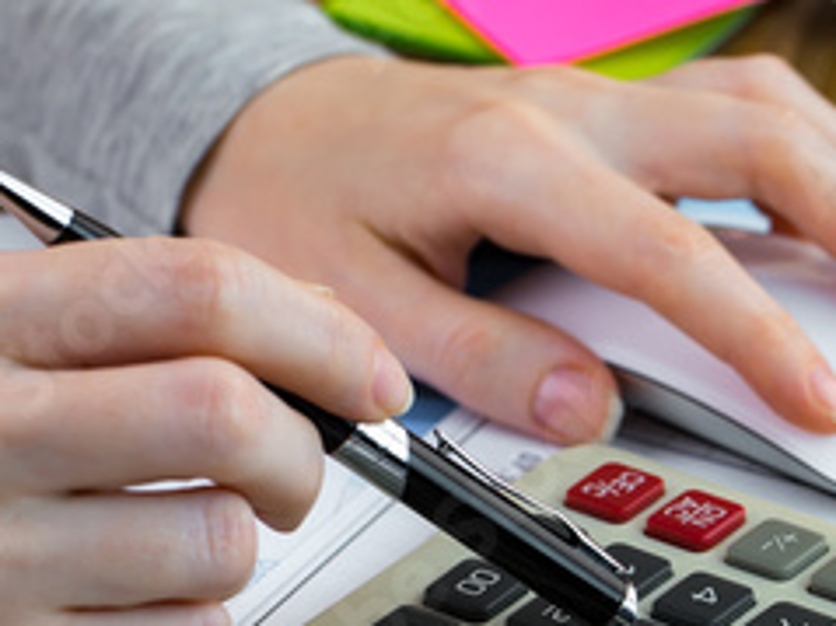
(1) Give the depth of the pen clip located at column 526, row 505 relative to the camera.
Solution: 527 millimetres
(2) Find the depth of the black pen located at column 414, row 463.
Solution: 514 millimetres
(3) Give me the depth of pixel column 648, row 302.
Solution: 610 millimetres
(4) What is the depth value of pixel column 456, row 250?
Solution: 644 millimetres
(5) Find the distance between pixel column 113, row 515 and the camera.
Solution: 491 millimetres
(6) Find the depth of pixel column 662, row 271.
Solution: 604 millimetres
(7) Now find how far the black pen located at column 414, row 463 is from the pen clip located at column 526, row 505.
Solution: 23 millimetres
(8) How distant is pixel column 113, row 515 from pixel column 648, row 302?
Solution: 153 millimetres
